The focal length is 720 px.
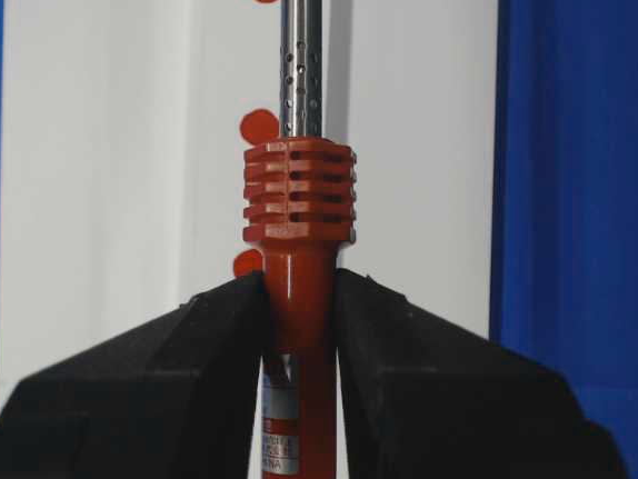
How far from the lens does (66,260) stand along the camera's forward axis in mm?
318

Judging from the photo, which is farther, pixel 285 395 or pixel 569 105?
pixel 569 105

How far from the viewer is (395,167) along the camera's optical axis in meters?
0.341

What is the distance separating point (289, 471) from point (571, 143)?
26.3 centimetres

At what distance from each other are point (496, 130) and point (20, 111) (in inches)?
8.62

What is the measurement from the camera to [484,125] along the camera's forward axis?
348 millimetres

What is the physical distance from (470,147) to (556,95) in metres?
0.051

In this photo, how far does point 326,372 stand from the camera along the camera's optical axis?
0.151 metres

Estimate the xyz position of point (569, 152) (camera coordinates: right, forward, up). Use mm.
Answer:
(122, 356, 42)

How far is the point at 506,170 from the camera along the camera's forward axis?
0.351m

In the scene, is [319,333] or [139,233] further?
[139,233]

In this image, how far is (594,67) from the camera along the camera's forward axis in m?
0.358

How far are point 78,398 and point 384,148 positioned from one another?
0.275 meters

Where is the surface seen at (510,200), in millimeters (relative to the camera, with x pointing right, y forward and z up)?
(92, 351, 19)

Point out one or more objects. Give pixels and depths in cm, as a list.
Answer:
- shaft (301,73): 15.7 cm

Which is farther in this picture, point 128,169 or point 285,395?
point 128,169

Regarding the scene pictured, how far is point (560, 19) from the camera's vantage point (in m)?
0.355

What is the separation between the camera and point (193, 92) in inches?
12.42
